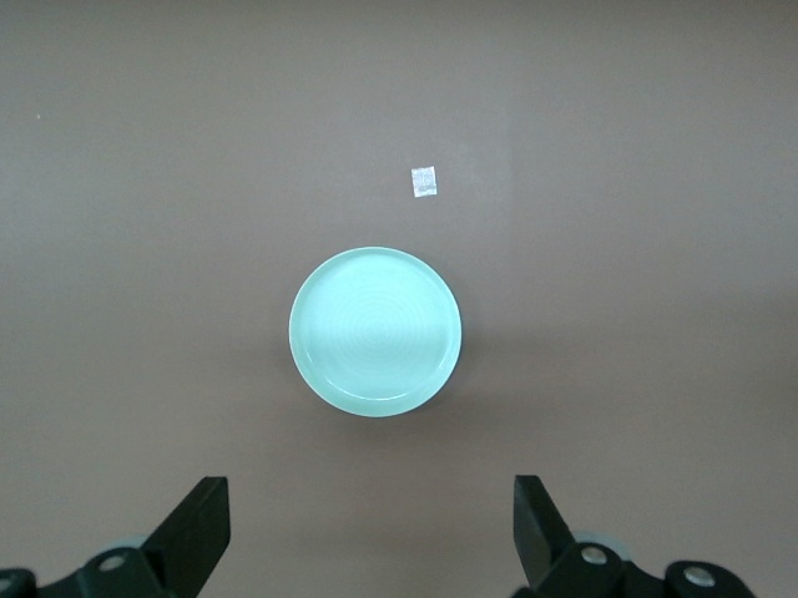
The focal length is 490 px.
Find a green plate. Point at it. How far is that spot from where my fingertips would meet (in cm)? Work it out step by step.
Where the fingertips would meet: at (372, 486), depth ≈ 16.4 cm
Green plate: at (375, 333), depth ≈ 52.9 cm
Ahead = object depth - fingertip depth = 52.9 - 16.4 = 36.5 cm
Right of the fingertips ≈ -1.9 cm
Down from the fingertips ≈ -3.1 cm
Distance = √(ahead² + right² + down²) = √(36.5² + (-1.9)² + (-3.1)²) = 36.7 cm
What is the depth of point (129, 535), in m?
0.575
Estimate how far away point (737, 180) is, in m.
0.496
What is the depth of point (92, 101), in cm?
51.0
